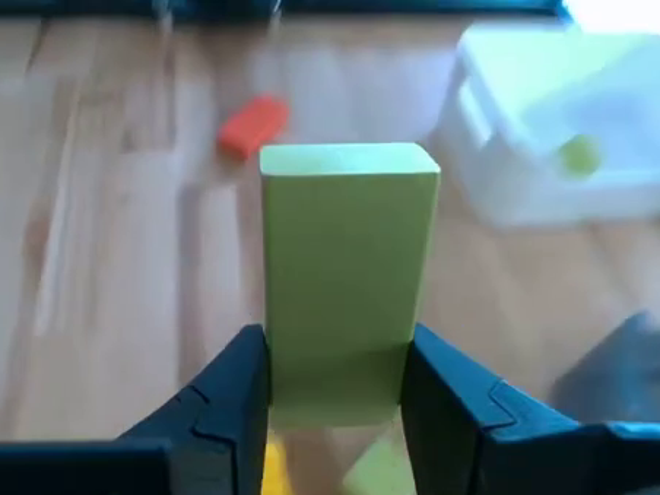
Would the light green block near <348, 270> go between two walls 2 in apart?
Yes.
